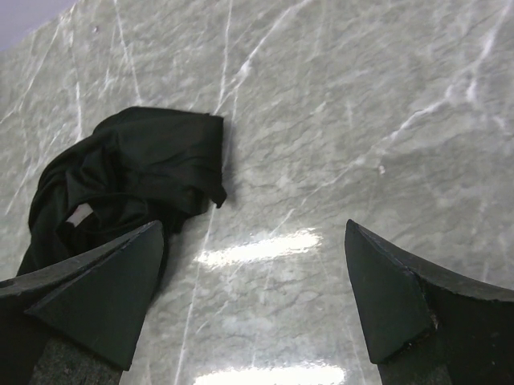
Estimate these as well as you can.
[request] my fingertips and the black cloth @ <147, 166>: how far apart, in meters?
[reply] 0.211 m, roughly.
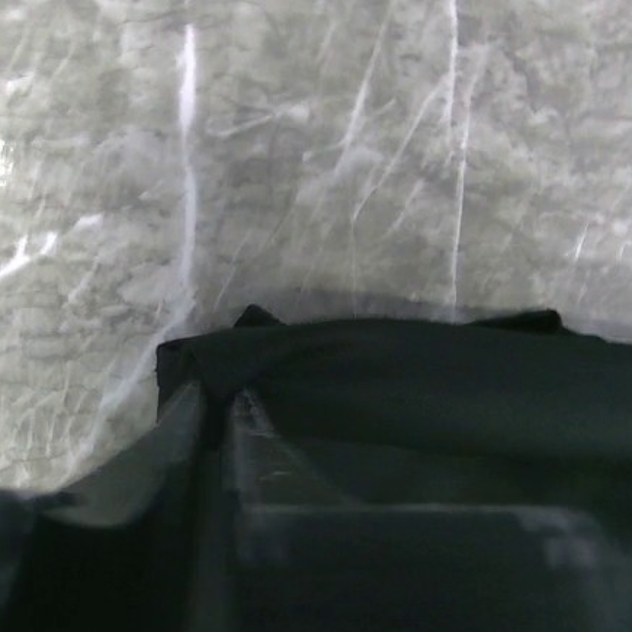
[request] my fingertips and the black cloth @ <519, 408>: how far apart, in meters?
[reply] 0.111 m, roughly.
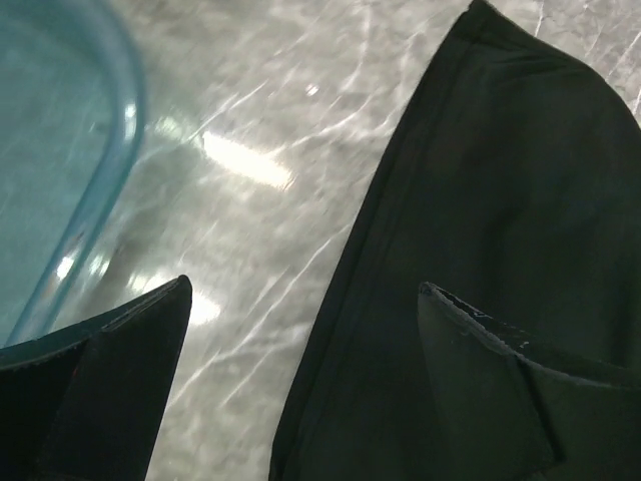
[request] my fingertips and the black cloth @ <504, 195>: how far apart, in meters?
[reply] 0.220 m, roughly.
